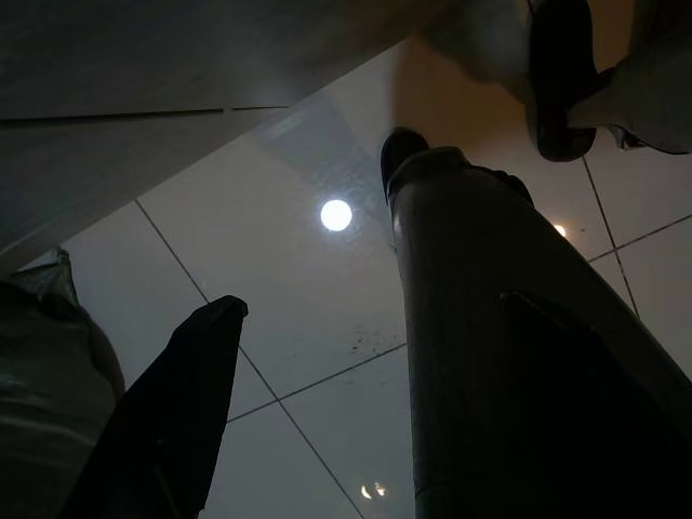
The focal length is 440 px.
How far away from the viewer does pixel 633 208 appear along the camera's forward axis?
579 millimetres

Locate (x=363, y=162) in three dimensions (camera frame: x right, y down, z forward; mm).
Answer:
(20, -128, 571)

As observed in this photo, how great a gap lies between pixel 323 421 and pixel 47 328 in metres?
0.441

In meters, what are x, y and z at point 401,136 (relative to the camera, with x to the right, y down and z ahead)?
(0.065, -0.153, 0.539)

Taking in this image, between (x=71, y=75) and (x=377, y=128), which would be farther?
(x=377, y=128)

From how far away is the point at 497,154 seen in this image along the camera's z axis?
1.847ft

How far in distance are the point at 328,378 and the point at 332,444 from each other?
12.9 cm

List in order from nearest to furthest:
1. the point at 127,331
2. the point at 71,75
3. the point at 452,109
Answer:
the point at 71,75
the point at 452,109
the point at 127,331

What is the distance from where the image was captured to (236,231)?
1.999 ft

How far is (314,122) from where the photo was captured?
55.3 cm

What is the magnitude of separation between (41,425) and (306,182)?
19.64 inches

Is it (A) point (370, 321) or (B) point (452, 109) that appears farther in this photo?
(A) point (370, 321)

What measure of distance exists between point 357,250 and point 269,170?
161 millimetres

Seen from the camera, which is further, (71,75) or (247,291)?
(247,291)

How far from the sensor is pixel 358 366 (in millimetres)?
677

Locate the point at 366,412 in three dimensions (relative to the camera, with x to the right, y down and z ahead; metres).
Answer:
(0.028, 0.243, 0.705)

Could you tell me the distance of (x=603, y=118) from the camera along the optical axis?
1.430 ft

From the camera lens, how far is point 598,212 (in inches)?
22.97

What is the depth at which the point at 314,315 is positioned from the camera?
0.651 meters

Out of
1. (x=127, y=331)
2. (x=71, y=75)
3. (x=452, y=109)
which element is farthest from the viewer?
(x=127, y=331)

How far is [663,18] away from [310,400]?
67.0 centimetres

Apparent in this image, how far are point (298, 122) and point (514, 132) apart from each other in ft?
0.896

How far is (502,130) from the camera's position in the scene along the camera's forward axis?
0.553 meters
